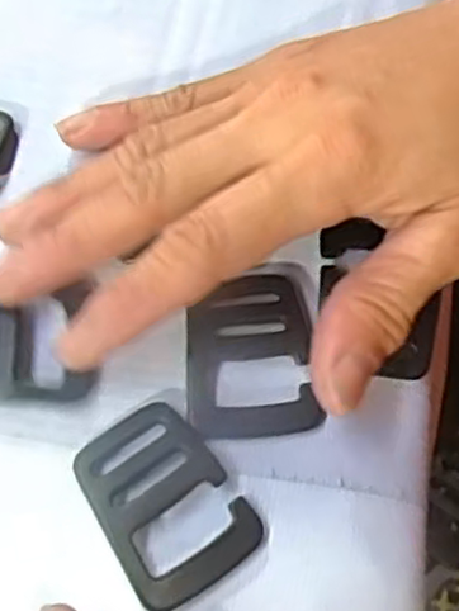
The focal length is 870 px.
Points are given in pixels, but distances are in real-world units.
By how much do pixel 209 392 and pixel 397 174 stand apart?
72mm

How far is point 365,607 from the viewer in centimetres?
21.2

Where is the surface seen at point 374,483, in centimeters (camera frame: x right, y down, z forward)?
(3.5, 4.3, 22.1)

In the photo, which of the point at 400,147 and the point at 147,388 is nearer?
the point at 400,147

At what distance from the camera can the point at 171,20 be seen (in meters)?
0.271

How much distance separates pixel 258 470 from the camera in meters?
0.221

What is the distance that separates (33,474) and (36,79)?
0.119 metres

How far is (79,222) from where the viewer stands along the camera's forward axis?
21.7 cm

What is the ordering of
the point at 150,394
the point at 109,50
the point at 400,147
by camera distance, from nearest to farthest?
the point at 400,147
the point at 150,394
the point at 109,50

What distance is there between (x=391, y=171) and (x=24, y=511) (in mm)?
121

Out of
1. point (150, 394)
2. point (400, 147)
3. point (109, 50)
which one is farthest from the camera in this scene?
point (109, 50)

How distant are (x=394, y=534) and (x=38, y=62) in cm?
16.7

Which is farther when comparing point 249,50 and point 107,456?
point 249,50

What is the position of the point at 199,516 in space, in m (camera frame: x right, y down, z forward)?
(-0.008, 0.050, 0.215)

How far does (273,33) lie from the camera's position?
0.274 meters

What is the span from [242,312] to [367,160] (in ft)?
0.178

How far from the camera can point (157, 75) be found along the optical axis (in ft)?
0.859

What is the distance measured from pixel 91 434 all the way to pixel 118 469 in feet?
0.040

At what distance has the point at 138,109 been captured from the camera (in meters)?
0.244

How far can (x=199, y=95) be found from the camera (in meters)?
0.242

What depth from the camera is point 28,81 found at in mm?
257

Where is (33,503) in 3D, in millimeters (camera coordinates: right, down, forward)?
(-48, 48, 216)
